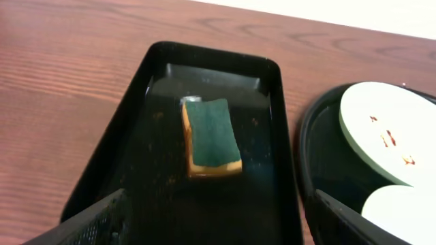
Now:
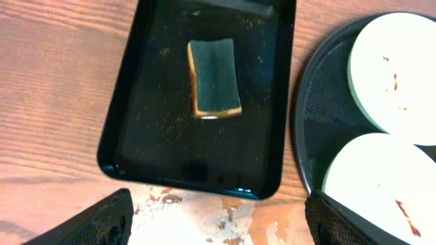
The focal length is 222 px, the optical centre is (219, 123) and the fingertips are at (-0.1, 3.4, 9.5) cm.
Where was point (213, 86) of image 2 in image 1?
[209, 141]
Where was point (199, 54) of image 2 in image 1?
[194, 111]
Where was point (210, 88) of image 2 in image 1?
[207, 142]
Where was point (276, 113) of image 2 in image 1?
[280, 170]
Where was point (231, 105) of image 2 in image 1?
[230, 158]
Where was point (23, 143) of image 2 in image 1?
out of view
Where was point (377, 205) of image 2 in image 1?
out of view
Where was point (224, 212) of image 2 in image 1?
out of view
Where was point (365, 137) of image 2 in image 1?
[383, 191]
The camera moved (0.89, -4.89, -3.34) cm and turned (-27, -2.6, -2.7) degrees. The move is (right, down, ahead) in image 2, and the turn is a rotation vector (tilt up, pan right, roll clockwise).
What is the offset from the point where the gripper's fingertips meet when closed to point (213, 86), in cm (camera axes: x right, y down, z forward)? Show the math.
In image 1: (209, 141)
Lens distortion: small
With the camera's turn undone = (209, 141) rotated by (27, 2.6, 2.7) degrees = (221, 31)
Parallax in y = 31 − 86 = -55 px
Pixels from centre = 31 − 123 = -92 px
Depth = (focal length × move down − pixels from centre × move ahead) / parallax = (222 × (-4.89) − (-92) × (-3.34)) / (-55) = (-1085.58 − 307.28) / (-55) = -1392.86 / (-55) = 25.3 cm
Right of the camera = (x − centre x) × depth / focal length = (213 − 219) × 25.3 / 222 = -0.7 cm
Down from the camera = (y − centre y) × depth / focal length = (86 − 123) × 25.3 / 222 = -4.2 cm
Offset = (right, down, depth) − fingertips = (-0.7, -4.2, 25.3) − (-0.1, 3.4, 9.5) = (-0.6, -7.6, 15.8) cm
If I closed now, would that point be between the fingertips? no
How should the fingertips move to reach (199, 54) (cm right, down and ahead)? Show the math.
In image 1: (194, 111)
Lens distortion: small
With the camera's turn undone = (194, 111) rotated by (27, 2.6, 2.7) degrees = (205, -7)
Parallax in y = -7 − 54 = -61 px
Pixels from centre = -7 − 123 = -130 px
Depth = (focal length × move down − pixels from centre × move ahead) / parallax = (222 × (-4.89) − (-130) × (-3.34)) / (-61) = (-1085.58 − 434.2) / (-61) = -1519.78 / (-61) = 24.9 cm
Right of the camera = (x − centre x) × depth / focal length = (199 − 219) × 24.9 / 222 = -2.2 cm
Down from the camera = (y − centre y) × depth / focal length = (54 − 123) × 24.9 / 222 = -7.7 cm
Offset = (right, down, depth) − fingertips = (-2.2, -7.7, 24.9) − (-0.1, 3.4, 9.5) = (-2.1, -11.1, 15.4) cm
If I closed now, would that point be between the fingertips? no
